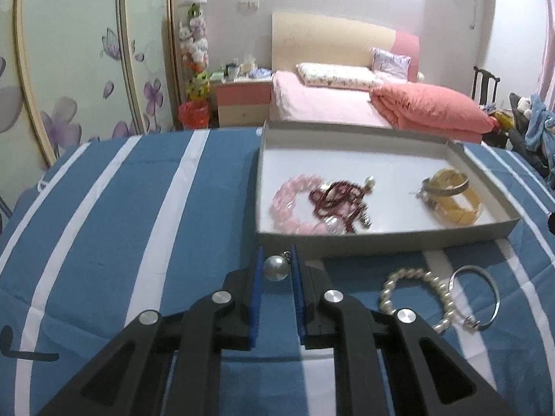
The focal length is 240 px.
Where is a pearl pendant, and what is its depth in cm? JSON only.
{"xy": [275, 268], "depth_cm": 12.2}
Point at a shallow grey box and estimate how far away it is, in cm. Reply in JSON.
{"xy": [390, 241], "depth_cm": 17.8}
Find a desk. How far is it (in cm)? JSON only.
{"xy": [122, 211], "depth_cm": 22.8}
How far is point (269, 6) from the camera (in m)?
1.579
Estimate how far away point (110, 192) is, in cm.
25.2
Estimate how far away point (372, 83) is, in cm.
159.9
